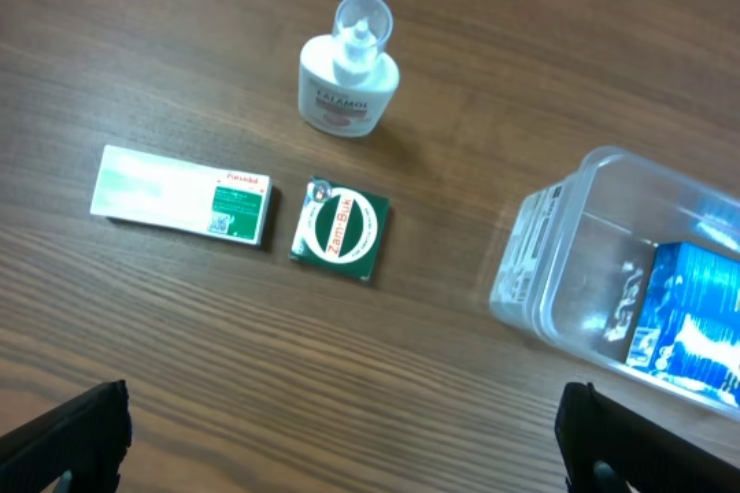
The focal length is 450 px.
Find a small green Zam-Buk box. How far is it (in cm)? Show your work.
Pixel: (343, 217)
Edges: (300, 217), (380, 241)
Size in pixels = sqrt((380 - 300)^2 + (241 - 217)^2) = 84 px
Physical size ≈ 6.2 cm
Depth = focal length * physical size / size in pixels = 450 * 6.2 / 84 = 33.2 cm
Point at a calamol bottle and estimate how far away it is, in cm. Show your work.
Pixel: (350, 74)
Edges: (300, 68), (398, 68)
Size in pixels = 398 - 300 = 98 px
Physical size ≈ 5.9 cm
Depth = focal length * physical size / size in pixels = 450 * 5.9 / 98 = 27.1 cm
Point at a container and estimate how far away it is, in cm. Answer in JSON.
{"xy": [626, 206], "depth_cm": 33.9}
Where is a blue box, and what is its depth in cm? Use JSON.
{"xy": [699, 317], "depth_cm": 34.0}
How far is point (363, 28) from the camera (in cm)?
23.0
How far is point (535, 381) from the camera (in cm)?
36.2
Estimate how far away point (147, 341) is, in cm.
33.1
